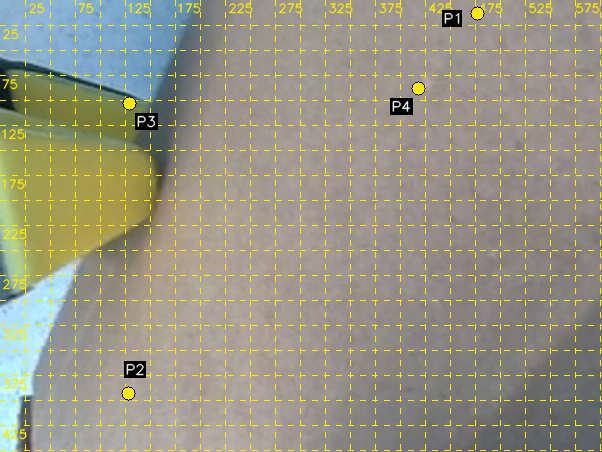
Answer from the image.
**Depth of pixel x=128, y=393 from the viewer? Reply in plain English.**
It's about 18.1 centimetres away.

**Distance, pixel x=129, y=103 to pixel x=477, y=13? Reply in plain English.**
roughly 16.1 centimetres

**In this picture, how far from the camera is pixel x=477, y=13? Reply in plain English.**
Looks like 10.0 centimetres.

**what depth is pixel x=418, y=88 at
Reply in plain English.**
It's 10.7 centimetres away.

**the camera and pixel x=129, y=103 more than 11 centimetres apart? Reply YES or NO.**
YES

